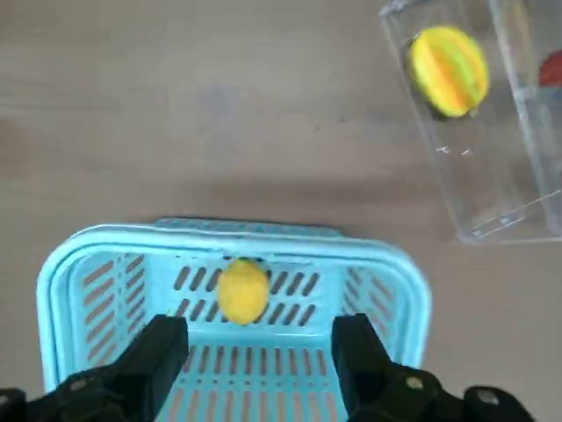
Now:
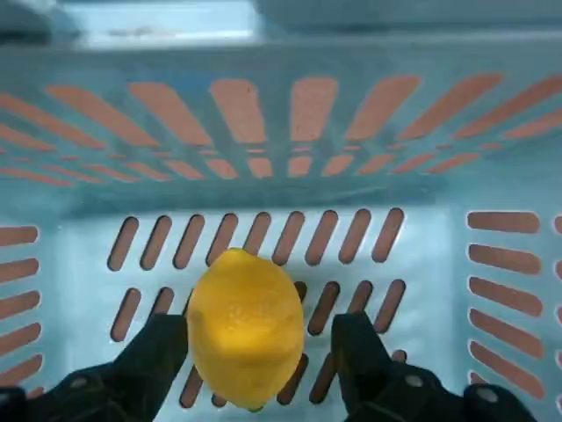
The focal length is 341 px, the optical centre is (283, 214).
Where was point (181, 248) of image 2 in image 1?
[211, 282]
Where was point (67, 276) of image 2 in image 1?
[152, 292]
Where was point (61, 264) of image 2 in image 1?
[150, 287]
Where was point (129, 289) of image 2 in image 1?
[184, 299]
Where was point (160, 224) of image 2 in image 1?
[200, 271]
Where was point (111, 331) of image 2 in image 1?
[173, 319]
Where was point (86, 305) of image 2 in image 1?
[161, 306]
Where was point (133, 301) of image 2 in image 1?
[185, 305]
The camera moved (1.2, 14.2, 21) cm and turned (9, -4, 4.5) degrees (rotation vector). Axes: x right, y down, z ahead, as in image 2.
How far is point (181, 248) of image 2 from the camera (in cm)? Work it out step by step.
Same point in image 1: (211, 282)
Lens distortion: small
With the camera's turn undone = (211, 282) rotated by (-9, 4, -4.5) degrees = (241, 344)
Shift in y = 344 - 248 = 96 px
Pixels from centre = 344 - 214 = 130 px
Depth = (focal length × move down - pixels from centre × move ahead) / shift = (341 × 14.2 - 130 × 21) / 96 = (4842.2 - 2730) / 96 = 2112.2 / 96 = 22.0 cm
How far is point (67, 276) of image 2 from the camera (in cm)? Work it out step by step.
Same point in image 1: (152, 292)
Lens distortion: small
With the camera's turn undone = (152, 292) rotated by (-9, 4, -4.5) degrees = (181, 358)
Shift in x = 181 - 67 = 114 px
Pixels from centre = 181 - 283 = -102 px
Depth = (focal length × move right - pixels from centre × move ahead) / shift = (341 × 1.2 - (-102) × 21) / 114 = (409.2 - (-2142)) / 114 = 2551.2 / 114 = 22.4 cm
